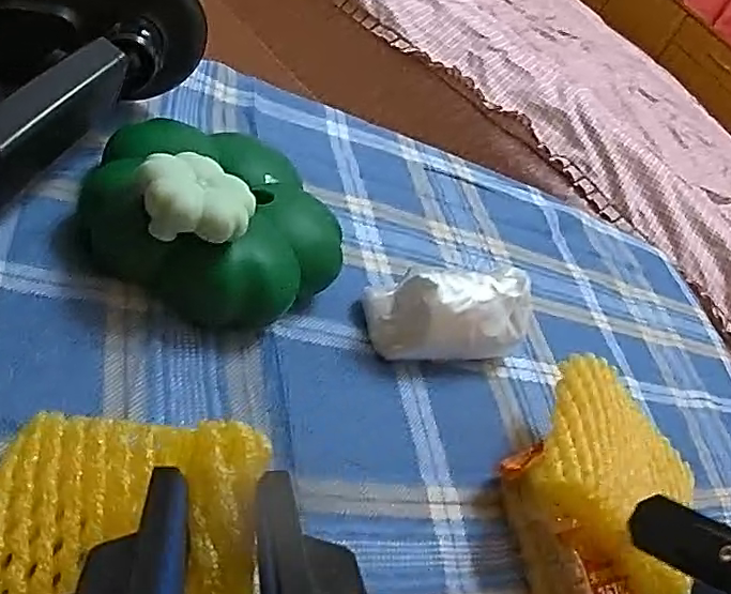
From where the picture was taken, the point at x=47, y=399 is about 16.1 cm away.
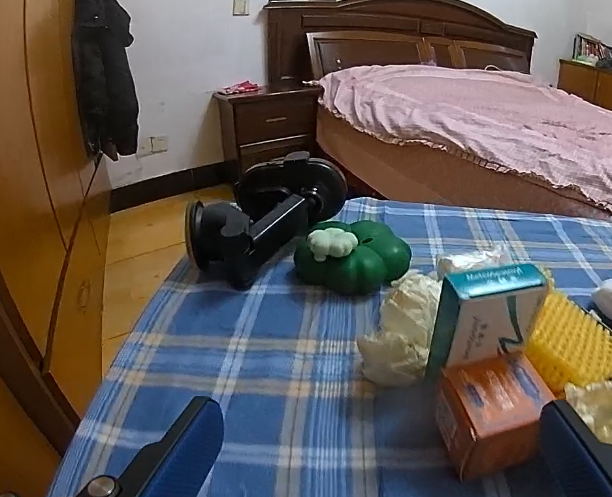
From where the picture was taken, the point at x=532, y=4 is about 241.3 cm away.
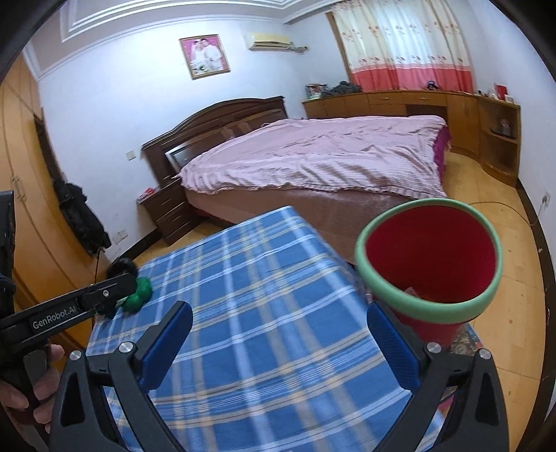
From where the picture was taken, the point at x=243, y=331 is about 26.8 cm away.
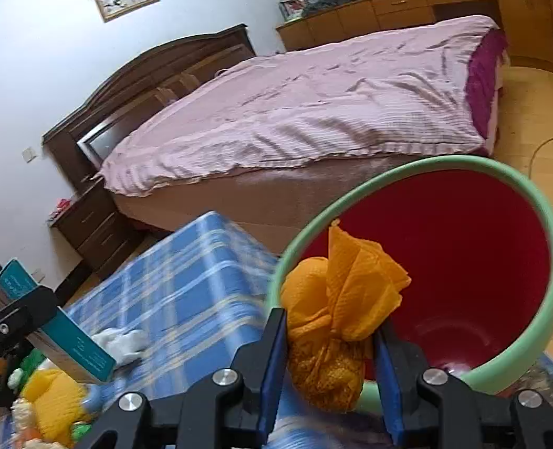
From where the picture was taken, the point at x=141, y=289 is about 42.2 cm away.
